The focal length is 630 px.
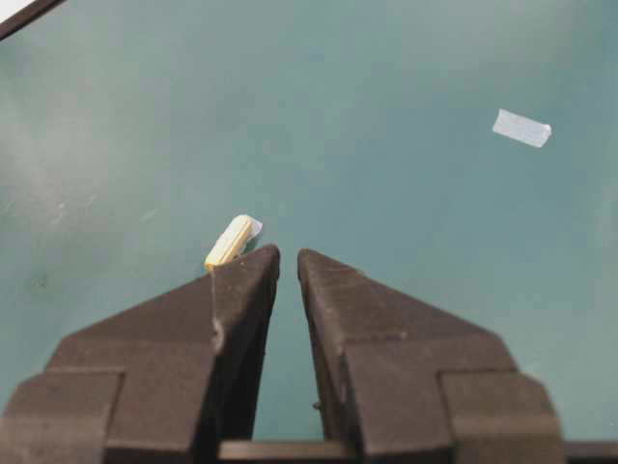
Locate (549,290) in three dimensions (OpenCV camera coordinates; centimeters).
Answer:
(9.7, 2.0, 24.9)

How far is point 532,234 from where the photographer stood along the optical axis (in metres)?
0.264

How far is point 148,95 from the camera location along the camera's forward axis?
267mm

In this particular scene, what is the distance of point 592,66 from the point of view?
345mm

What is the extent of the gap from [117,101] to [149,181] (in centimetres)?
4.4

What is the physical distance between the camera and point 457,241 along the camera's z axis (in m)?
0.254

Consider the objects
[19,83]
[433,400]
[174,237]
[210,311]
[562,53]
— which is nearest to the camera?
[433,400]

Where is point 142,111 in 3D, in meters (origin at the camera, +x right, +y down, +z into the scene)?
(-0.068, -0.054, 0.261)

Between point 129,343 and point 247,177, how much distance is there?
17.6cm

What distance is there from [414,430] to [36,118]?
225 mm

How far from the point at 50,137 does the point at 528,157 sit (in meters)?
0.208

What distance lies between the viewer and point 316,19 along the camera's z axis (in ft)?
1.049

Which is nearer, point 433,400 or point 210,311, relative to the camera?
point 433,400

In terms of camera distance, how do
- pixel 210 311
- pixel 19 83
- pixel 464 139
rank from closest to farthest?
pixel 210 311, pixel 19 83, pixel 464 139

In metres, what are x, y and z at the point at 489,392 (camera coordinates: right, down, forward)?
(0.022, 0.018, 0.074)

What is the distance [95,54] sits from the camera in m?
0.274

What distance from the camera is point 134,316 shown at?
0.300 feet

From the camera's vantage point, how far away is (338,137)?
0.275m

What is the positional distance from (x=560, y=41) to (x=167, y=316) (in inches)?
13.11

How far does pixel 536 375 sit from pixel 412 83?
152mm

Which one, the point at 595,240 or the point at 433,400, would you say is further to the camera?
the point at 595,240

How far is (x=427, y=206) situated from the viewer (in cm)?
26.2

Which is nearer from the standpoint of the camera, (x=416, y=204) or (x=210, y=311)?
(x=210, y=311)
